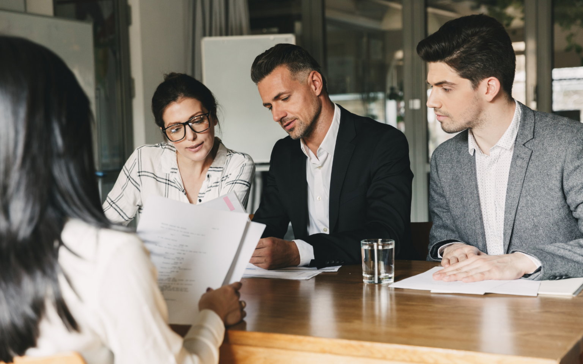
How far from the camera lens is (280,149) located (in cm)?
212

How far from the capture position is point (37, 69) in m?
0.70

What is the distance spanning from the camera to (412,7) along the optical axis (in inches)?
157

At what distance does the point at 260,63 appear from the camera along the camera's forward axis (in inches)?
81.4

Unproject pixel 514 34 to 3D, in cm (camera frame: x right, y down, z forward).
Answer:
(163, -108, 373)

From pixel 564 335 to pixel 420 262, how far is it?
0.67m

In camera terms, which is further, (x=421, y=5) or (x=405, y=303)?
(x=421, y=5)

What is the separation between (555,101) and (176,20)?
2917mm

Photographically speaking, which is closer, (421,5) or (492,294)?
(492,294)

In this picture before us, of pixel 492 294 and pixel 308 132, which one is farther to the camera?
pixel 308 132

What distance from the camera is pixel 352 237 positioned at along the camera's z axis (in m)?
1.61

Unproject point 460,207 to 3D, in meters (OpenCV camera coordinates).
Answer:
(0.58, 0.09, 1.76)

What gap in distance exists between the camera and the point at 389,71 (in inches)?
161

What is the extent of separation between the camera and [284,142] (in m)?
2.14

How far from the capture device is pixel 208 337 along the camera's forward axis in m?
0.89

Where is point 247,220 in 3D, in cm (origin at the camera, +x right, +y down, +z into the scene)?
(-10, 8, 111)

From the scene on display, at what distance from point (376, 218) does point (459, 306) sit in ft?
2.30

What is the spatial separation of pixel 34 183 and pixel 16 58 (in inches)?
6.8

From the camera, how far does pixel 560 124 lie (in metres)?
1.59

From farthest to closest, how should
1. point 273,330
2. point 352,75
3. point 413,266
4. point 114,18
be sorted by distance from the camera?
point 352,75 → point 114,18 → point 413,266 → point 273,330

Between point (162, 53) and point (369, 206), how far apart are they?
2659 millimetres

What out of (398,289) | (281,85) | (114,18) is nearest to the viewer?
(398,289)

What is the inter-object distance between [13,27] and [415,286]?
2632mm
